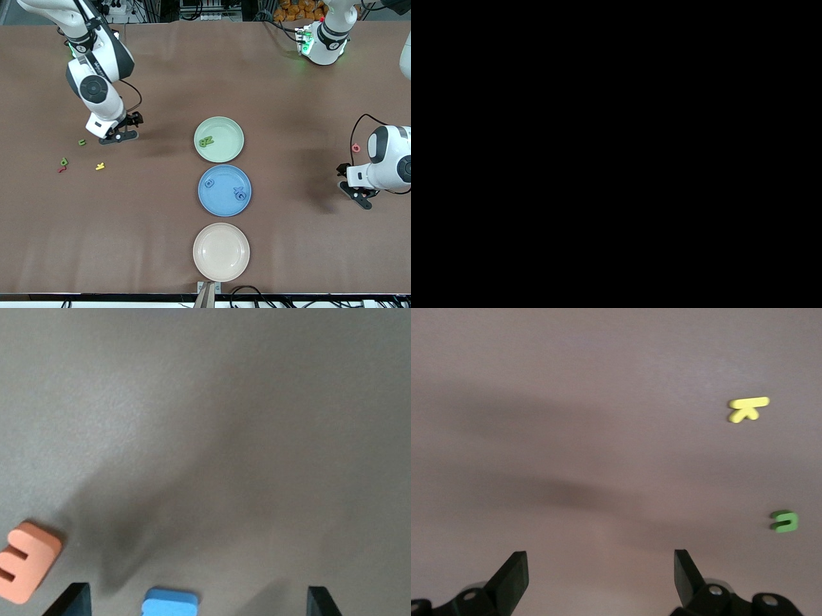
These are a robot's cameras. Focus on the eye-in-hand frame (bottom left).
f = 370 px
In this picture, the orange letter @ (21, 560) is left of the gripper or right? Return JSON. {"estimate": "left"}
